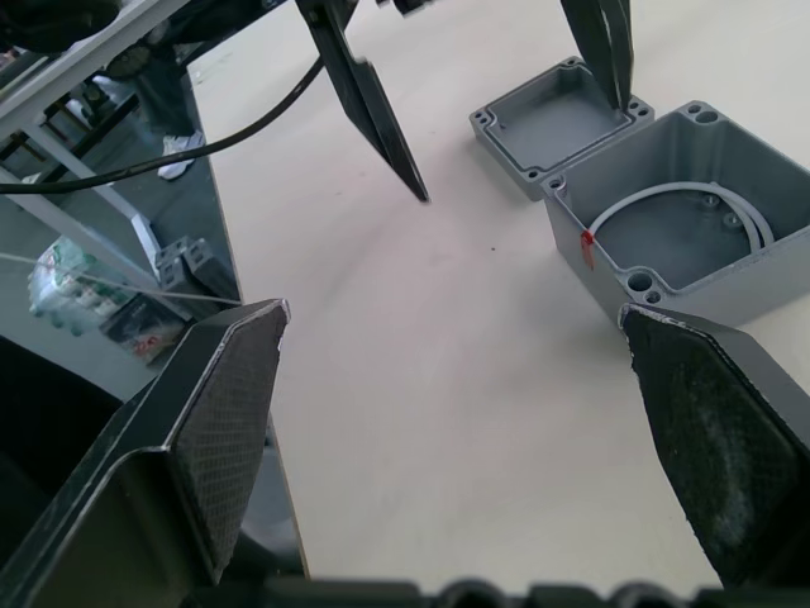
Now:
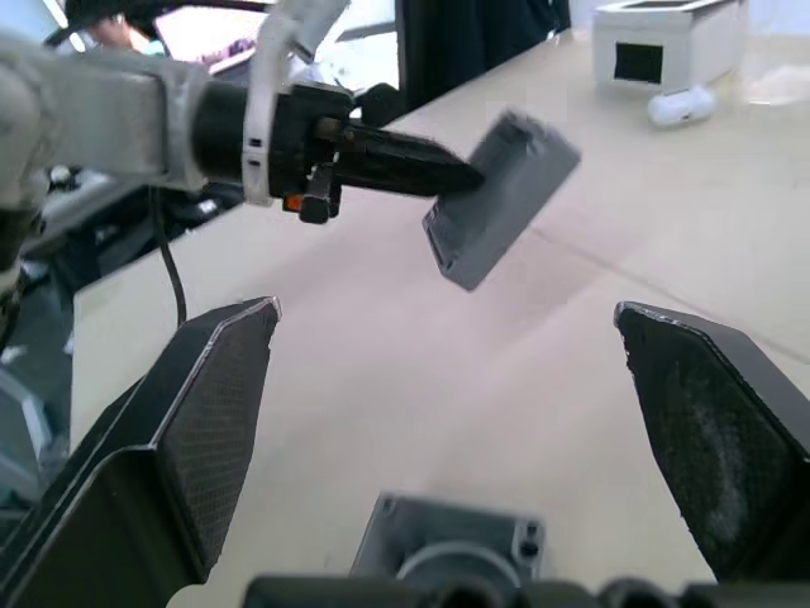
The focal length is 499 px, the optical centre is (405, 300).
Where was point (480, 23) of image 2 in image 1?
out of view
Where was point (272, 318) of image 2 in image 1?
on the gripper
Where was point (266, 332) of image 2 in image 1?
on the gripper
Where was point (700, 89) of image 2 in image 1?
out of view
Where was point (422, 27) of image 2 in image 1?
out of view
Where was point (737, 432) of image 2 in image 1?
on the gripper
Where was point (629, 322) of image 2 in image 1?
on the gripper
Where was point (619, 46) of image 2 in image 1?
out of view
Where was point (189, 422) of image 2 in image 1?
on the gripper
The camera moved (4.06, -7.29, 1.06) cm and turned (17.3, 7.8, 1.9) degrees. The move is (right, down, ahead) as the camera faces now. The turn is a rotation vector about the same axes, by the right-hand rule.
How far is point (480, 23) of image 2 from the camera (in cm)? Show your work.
In image 1: out of view, so can't triangulate
Depth ~ 80.0 cm
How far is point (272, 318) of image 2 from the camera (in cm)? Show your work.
In image 1: it moves with the camera, so can't triangulate
Depth ~ 10.2 cm
